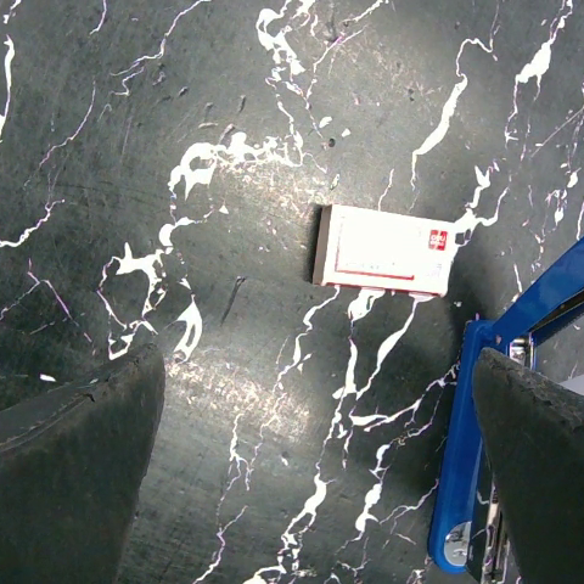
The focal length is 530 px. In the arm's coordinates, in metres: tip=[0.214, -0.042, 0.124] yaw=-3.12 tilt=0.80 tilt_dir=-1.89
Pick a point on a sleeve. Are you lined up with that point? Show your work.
Sleeve: at (383, 248)
Spot straight below the gripper: (243, 303)
Gap right in the picture ≈ 0.066 m
Gap up in the picture ≈ 0.027 m
Picture right, in the arm's axes = (cos(yaw), sin(yaw)) = (cos(-3.12), sin(-3.12)) = (-1.000, -0.022)
Picture up, in the arm's axes = (-sin(yaw), cos(yaw)) = (0.022, -1.000)
Move = gap right * picture right + gap up * picture up = 0.066 * (-1.000, -0.022) + 0.027 * (0.022, -1.000) = (-0.065, -0.028) m
New position = tip + move = (0.214, -0.042) + (-0.065, -0.028) = (0.149, -0.070) m
Distance to move = sqrt((-0.065)^2 + (-0.028)^2) = 0.071 m
Lined up (within 0.02 m)? 0.071 >= 0.02, so no
